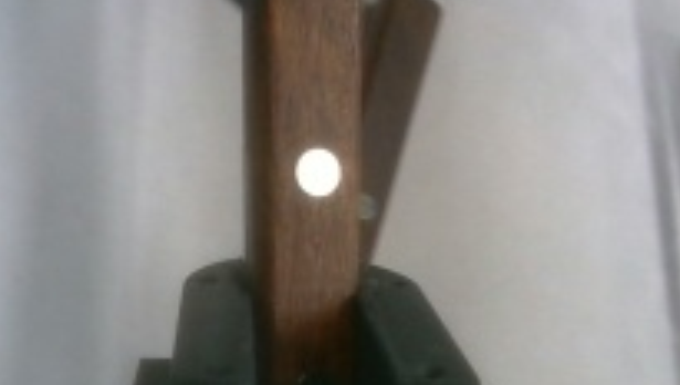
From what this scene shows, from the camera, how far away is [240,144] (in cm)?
15.7

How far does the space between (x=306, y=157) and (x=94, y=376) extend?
71 mm

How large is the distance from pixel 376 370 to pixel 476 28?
152 millimetres

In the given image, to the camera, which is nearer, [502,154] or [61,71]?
[61,71]

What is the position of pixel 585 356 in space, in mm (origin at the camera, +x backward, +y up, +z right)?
(-196, -43, 63)

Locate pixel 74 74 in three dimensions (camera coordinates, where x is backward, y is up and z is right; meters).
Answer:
(-0.141, 0.024, -0.053)

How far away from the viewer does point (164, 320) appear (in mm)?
136

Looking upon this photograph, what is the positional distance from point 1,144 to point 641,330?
17.4 centimetres

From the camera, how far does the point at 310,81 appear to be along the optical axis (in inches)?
3.16

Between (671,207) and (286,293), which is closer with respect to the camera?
(286,293)

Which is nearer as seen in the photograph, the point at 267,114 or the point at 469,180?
the point at 267,114

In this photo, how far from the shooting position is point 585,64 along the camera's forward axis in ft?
0.76

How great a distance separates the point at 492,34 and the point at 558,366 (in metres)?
0.09

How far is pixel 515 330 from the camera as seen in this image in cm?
18.5

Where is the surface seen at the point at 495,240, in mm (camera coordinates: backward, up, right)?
(-190, -13, 39)

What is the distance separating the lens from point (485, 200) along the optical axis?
7.58 inches

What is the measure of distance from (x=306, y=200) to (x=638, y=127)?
18.3 centimetres

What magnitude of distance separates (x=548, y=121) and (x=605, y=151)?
0.02 meters

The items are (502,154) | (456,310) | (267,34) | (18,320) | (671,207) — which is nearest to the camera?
(267,34)

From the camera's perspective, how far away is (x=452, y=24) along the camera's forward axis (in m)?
0.20

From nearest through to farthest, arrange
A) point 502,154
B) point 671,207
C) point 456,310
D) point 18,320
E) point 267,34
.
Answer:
1. point 267,34
2. point 18,320
3. point 456,310
4. point 502,154
5. point 671,207

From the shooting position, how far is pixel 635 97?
23.9 cm

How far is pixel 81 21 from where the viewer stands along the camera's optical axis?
0.14 metres
